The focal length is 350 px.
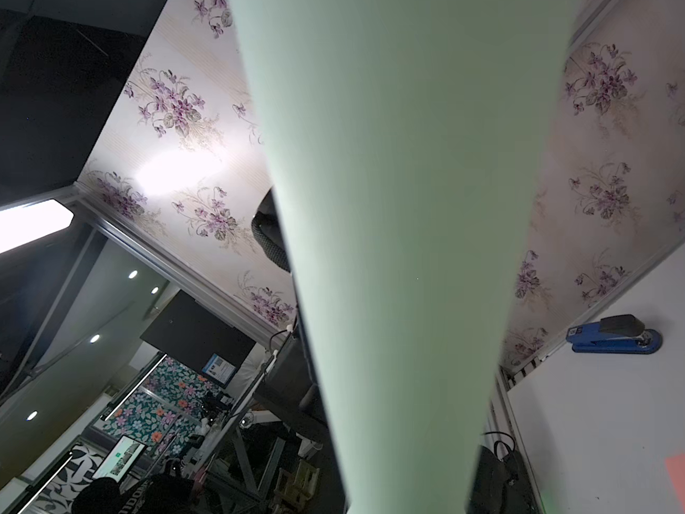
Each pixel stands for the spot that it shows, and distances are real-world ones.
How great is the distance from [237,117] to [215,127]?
0.048 meters

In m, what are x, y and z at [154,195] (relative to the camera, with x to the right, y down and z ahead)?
(-0.371, -0.118, 0.789)

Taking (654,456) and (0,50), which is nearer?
(654,456)

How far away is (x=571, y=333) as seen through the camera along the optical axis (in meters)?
0.611

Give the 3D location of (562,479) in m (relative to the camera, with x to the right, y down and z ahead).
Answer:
(0.347, 0.326, 0.514)

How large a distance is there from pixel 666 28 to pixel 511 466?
2.452 feet

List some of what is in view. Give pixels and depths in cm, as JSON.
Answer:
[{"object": "stapler", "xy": [613, 334], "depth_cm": 52.7}]

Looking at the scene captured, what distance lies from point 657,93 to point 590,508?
65.2 cm

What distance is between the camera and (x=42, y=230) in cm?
67.2

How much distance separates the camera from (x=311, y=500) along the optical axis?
0.236ft

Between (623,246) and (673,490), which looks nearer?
(673,490)

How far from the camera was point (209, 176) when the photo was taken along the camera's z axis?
75.5 centimetres

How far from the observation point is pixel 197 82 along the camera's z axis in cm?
68.8

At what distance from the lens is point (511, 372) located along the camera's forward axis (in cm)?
79.1

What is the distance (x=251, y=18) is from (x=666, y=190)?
84.5 centimetres

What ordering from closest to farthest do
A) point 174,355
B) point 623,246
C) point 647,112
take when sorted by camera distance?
point 647,112 < point 623,246 < point 174,355

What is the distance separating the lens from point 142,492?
101.32 inches

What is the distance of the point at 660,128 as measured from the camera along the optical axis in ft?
1.850
